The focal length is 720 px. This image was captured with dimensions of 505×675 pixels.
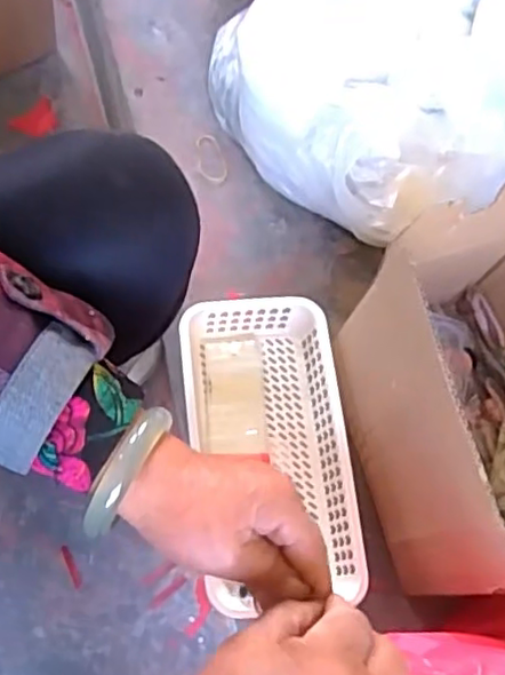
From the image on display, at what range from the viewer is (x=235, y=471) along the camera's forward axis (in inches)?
13.70

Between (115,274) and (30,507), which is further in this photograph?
(30,507)

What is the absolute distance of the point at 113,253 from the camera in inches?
16.86

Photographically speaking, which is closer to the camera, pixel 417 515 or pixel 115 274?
pixel 115 274

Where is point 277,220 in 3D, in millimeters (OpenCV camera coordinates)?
(19, -114, 745)

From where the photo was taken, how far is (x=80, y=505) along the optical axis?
2.636 ft

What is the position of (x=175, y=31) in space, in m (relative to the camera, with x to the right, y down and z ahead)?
(-0.092, -0.340, 0.830)

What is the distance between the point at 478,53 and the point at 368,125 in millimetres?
147

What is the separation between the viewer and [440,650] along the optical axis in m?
0.410

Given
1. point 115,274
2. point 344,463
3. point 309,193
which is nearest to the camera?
point 115,274

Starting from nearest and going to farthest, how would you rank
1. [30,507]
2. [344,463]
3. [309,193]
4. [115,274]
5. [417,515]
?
[115,274], [417,515], [344,463], [309,193], [30,507]

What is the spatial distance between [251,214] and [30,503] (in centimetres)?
40.0

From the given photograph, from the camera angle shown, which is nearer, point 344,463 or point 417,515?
point 417,515

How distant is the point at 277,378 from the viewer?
675 millimetres

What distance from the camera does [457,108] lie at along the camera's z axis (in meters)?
0.721

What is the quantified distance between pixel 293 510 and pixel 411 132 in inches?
15.52

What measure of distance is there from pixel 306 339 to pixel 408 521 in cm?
18.5

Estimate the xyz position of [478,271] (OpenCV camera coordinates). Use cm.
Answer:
(18.1, -5.1, 64.6)

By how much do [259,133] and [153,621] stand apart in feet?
1.677

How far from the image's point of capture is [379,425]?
0.609m

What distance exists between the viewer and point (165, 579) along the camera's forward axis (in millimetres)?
772

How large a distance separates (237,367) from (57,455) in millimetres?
354

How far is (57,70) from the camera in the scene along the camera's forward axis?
0.995m
